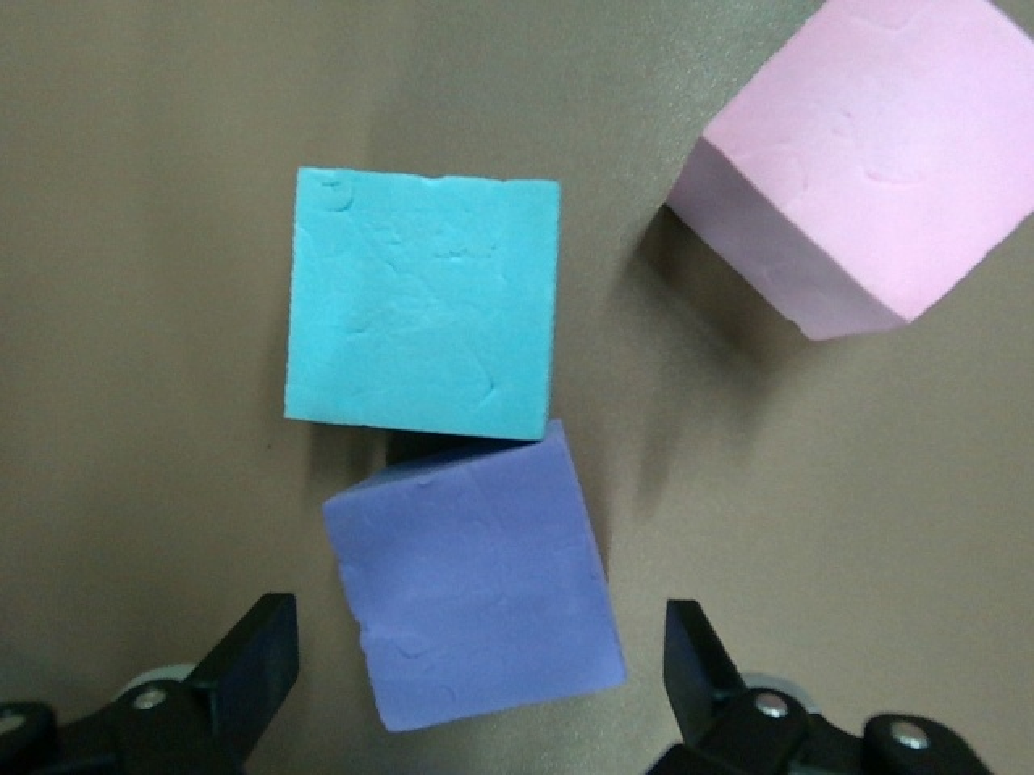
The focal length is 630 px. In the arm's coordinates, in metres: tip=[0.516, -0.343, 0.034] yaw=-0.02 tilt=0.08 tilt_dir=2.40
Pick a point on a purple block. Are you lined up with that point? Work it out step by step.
Purple block: pixel (477, 590)
Going straight down, the gripper lands at: (482, 631)
Offset right in the picture ≈ 0.002 m
Offset up in the picture ≈ 0.017 m
Picture right, in the arm's axes = (cos(yaw), sin(yaw)) = (cos(-0.02), sin(-0.02)) = (1.000, -0.020)
Picture up, in the arm's axes = (-sin(yaw), cos(yaw)) = (0.020, 1.000)
Move = offset right × picture right + offset up × picture up = 0.002 × (1.000, -0.020) + 0.017 × (0.020, 1.000) = (0.002, 0.017) m
Target = tip + move = (0.516, -0.343) + (0.002, 0.017) = (0.518, -0.326) m
Distance to move = √(0.002² + 0.017²) = 0.017 m
Lined up (within 0.02 m)? 0.017 < 0.02, so yes
